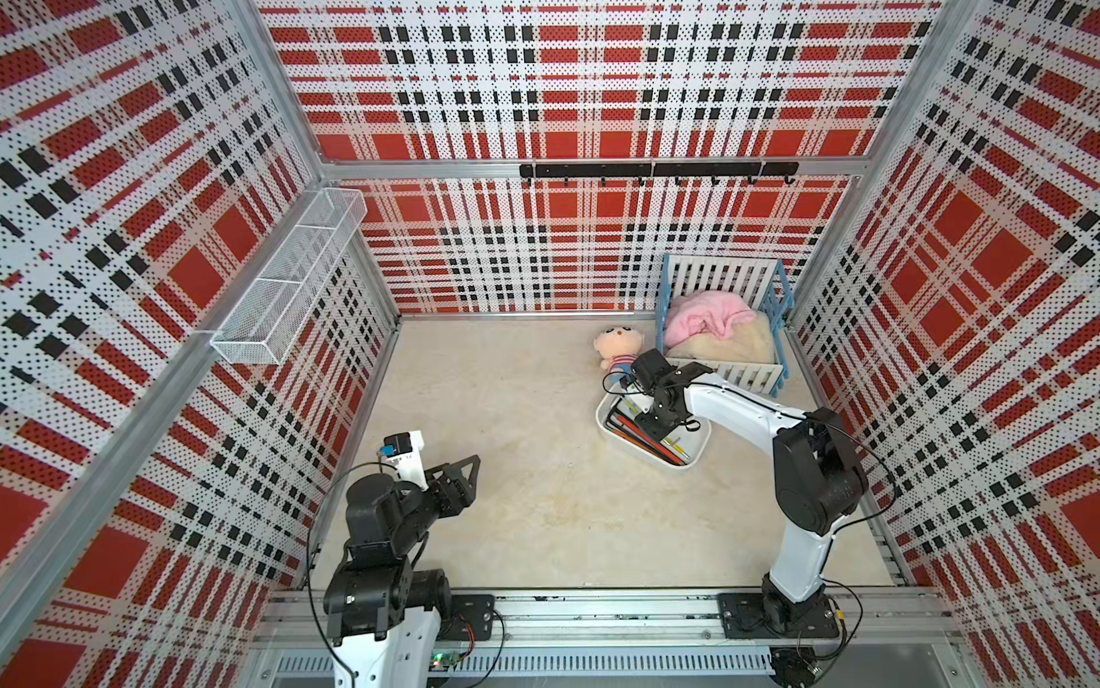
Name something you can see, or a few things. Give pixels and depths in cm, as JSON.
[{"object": "pink fleece blanket", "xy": [691, 312], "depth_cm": 100.9}, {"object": "cream fluffy blanket", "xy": [690, 316], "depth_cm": 102.1}, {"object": "aluminium base rail", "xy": [498, 640], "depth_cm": 72.3}, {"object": "white wire mesh shelf", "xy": [260, 329], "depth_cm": 69.5}, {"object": "plush doll pink head", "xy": [621, 341], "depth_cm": 106.7}]
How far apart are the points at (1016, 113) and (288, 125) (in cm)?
124.5
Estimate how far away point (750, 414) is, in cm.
56.3
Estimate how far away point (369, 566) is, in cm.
50.1
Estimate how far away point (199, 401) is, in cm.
63.3
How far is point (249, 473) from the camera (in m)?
0.731
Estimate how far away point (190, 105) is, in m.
0.623
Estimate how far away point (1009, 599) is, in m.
0.651
